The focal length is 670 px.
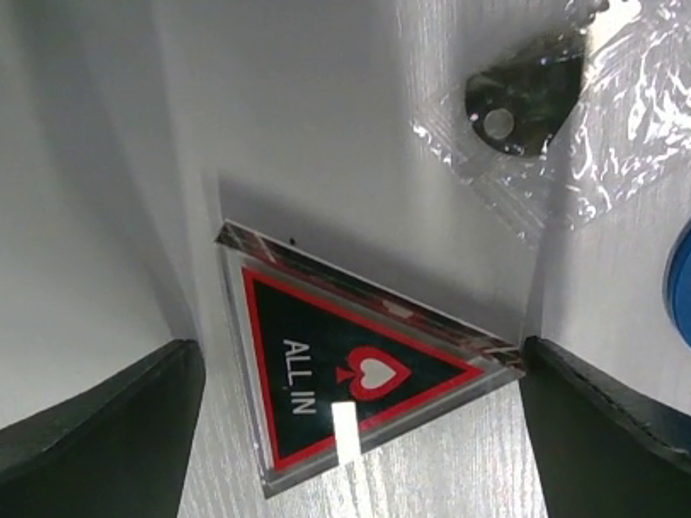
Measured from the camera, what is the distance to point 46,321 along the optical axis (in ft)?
0.483

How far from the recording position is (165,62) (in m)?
0.120

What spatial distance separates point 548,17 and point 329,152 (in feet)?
0.148

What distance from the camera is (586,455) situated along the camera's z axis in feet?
0.348

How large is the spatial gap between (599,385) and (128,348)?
10.0 cm

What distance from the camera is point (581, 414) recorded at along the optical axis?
109mm

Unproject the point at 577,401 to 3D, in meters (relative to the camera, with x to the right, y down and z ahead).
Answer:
(0.039, 0.024, 0.111)

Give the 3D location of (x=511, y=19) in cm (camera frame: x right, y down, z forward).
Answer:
(2.8, -4.1, 11.4)

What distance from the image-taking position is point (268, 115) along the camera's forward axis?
0.405 ft

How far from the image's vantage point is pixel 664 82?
0.385ft

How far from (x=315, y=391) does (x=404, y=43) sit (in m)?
0.075

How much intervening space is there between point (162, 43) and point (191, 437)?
0.081 m

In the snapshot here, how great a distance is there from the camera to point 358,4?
0.114 m

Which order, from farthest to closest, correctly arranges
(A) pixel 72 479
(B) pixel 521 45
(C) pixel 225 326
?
(C) pixel 225 326
(B) pixel 521 45
(A) pixel 72 479

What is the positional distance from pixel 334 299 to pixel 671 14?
0.261ft

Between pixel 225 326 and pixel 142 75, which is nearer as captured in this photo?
pixel 142 75

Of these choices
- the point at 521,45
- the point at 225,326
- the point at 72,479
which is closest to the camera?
the point at 72,479

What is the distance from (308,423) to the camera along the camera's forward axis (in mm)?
151

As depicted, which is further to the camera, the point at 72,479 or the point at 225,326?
the point at 225,326

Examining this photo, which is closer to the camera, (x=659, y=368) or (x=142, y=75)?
(x=142, y=75)

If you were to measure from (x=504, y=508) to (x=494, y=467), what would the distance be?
1.5 cm

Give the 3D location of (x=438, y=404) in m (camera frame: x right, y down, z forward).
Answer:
(0.021, 0.033, 0.148)

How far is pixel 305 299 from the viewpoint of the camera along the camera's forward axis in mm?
136
